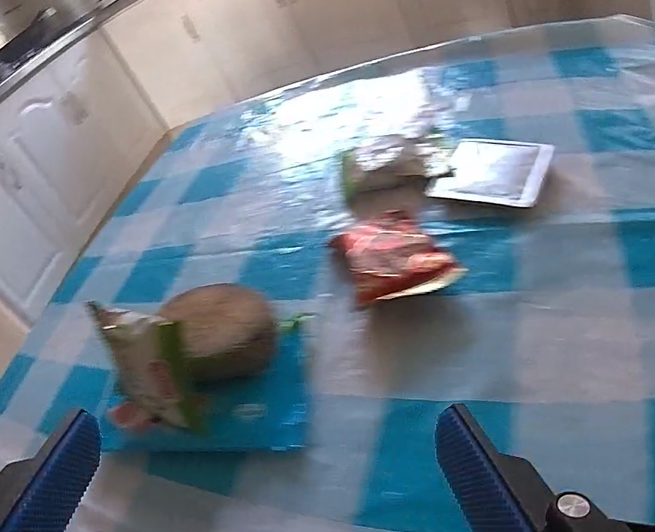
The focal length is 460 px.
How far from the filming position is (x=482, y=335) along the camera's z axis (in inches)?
7.69

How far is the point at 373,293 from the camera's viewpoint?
21.3cm

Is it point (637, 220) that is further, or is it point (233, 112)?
point (233, 112)

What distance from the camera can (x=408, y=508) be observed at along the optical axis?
0.496 ft

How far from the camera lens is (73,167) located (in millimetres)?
1559

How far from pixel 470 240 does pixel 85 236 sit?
1.678m

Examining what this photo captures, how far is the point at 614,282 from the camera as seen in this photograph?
0.186m

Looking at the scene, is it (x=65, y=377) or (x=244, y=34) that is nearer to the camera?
(x=65, y=377)

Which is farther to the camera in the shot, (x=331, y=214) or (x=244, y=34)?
(x=244, y=34)

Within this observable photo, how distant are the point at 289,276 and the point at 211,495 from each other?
132 mm

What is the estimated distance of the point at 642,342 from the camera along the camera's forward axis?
16.0 centimetres

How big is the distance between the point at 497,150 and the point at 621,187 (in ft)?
0.270

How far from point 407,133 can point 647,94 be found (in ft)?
0.651

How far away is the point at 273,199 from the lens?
337 mm

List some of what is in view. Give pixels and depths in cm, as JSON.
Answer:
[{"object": "flat blue wrapper", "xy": [238, 413], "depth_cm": 19.4}, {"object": "red packet", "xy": [393, 256], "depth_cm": 22.3}, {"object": "green snack bag", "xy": [149, 368], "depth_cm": 18.4}, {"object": "flat white tray-like sheet", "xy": [494, 173], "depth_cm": 25.5}]

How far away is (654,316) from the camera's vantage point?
0.166 metres

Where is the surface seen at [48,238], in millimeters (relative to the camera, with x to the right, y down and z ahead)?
(-982, -109, 1425)

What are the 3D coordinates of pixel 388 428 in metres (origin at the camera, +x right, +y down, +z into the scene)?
(0.026, 0.065, 0.179)
